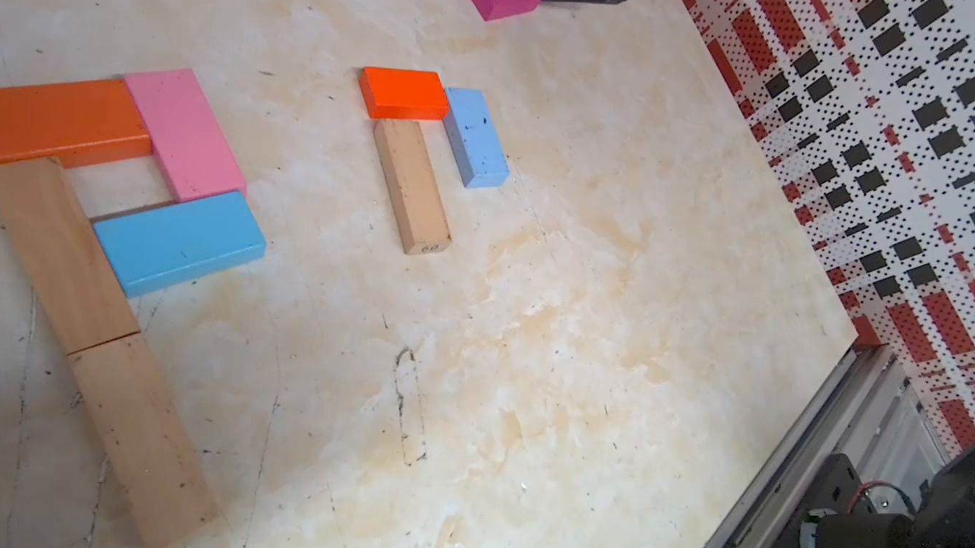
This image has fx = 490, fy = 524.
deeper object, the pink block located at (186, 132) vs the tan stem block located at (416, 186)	The tan stem block
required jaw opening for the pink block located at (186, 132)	0.030 m
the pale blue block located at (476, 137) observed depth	0.314 m
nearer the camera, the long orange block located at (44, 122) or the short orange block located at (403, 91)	The long orange block
